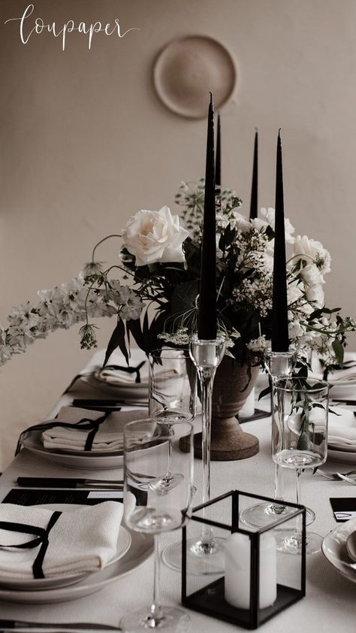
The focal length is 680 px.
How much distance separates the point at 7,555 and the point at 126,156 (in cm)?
296

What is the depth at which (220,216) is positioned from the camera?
4.66ft

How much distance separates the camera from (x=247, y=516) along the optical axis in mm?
1083

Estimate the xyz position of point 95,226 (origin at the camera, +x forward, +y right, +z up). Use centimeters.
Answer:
(365, -44, 48)

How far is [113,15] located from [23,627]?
3.33 m

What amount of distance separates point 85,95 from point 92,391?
2040 millimetres

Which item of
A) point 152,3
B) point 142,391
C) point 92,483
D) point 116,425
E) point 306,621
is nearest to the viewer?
point 306,621

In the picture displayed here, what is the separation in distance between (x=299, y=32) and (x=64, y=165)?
1.38 meters

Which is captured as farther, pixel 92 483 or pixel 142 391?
pixel 142 391

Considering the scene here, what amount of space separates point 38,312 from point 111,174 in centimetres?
237

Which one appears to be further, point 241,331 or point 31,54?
point 31,54

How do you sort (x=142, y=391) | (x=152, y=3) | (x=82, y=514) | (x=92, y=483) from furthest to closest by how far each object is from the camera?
(x=152, y=3) → (x=142, y=391) → (x=92, y=483) → (x=82, y=514)

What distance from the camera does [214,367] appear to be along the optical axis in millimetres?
1020

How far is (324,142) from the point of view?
3508 millimetres

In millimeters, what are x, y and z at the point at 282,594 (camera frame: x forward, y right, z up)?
(846, 129, -343)

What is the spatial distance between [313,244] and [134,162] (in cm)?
229

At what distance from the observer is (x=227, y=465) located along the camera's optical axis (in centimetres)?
138

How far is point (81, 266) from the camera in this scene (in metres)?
3.66

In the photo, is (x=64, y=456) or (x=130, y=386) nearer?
(x=64, y=456)

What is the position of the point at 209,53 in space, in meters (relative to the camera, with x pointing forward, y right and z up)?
(3.51, 0.16, 1.35)

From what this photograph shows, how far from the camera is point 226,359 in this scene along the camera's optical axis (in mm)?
1415

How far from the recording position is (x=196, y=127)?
357 cm

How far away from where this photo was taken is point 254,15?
3.46 metres
